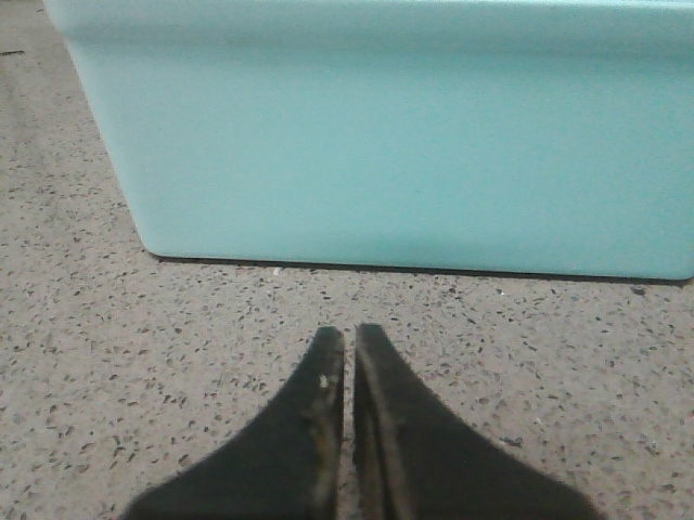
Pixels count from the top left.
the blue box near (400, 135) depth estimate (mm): 171
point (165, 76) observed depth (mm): 163
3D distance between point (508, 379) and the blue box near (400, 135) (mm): 85
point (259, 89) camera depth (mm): 164
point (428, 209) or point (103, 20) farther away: point (428, 209)
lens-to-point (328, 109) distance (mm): 167
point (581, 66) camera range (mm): 153
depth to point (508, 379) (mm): 171
